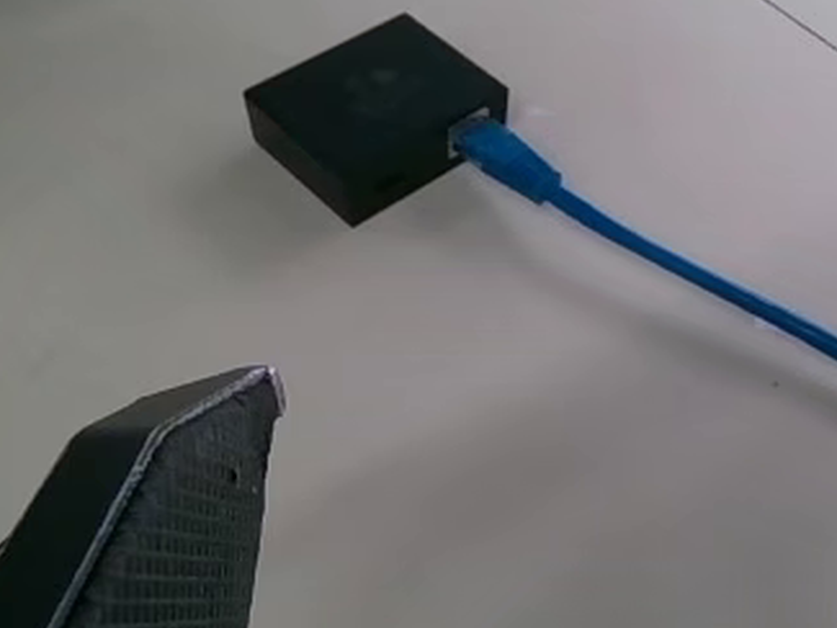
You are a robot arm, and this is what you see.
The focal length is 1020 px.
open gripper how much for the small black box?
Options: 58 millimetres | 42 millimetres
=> 58 millimetres
